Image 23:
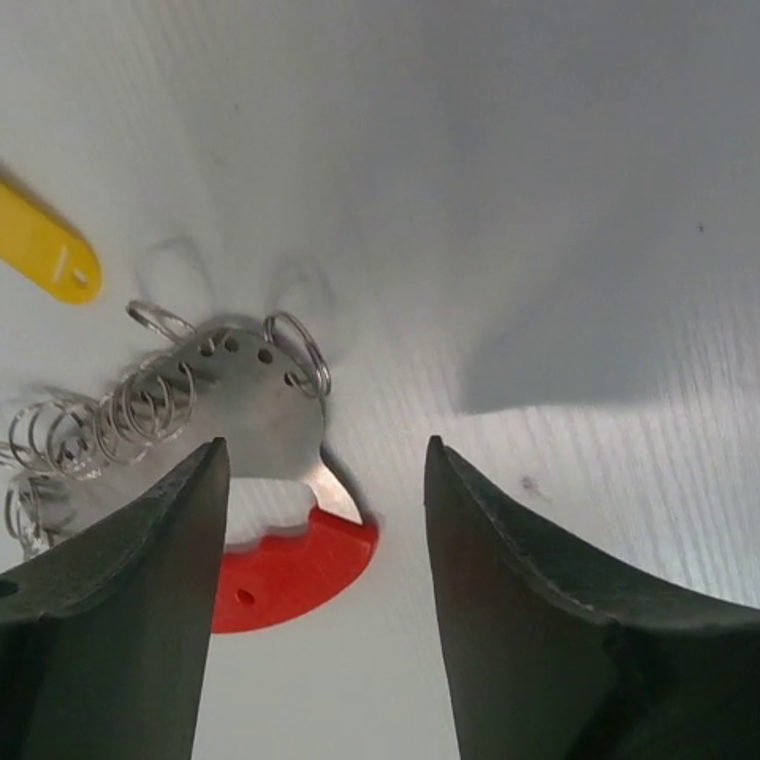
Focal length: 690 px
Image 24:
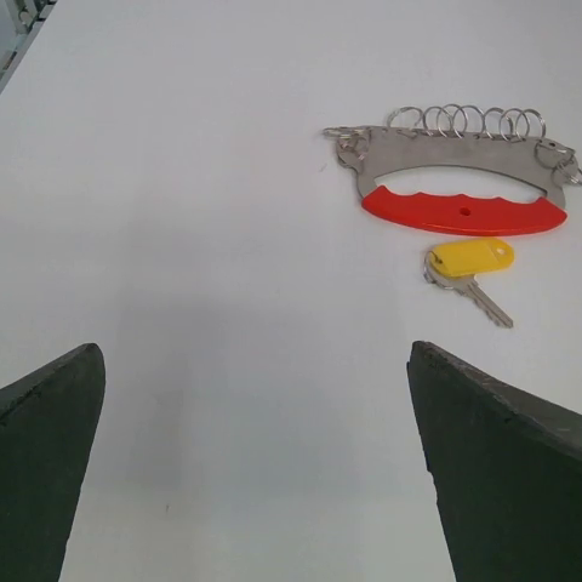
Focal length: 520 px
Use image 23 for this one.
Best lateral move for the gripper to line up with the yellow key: left.
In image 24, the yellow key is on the right.
